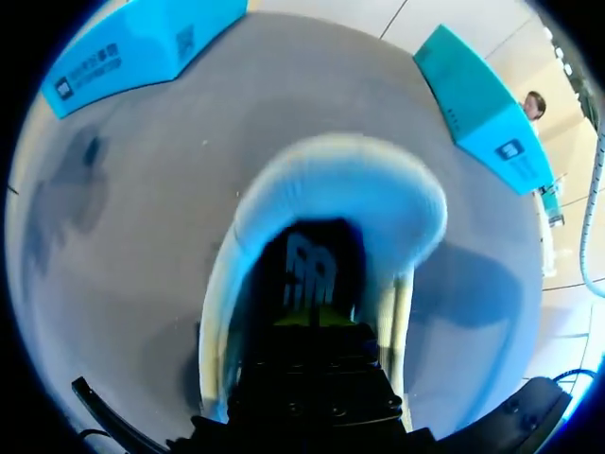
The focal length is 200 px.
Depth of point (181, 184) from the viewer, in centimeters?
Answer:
12.9 cm or so.
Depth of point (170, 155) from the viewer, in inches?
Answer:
Depth: 5.1 in.
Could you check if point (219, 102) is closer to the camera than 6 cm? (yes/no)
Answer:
no
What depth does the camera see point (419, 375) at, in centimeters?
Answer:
That's 15.0 cm.
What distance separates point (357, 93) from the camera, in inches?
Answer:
Looks like 7.8 in.
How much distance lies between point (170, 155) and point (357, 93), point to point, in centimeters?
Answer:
That's roughly 21.8 cm.
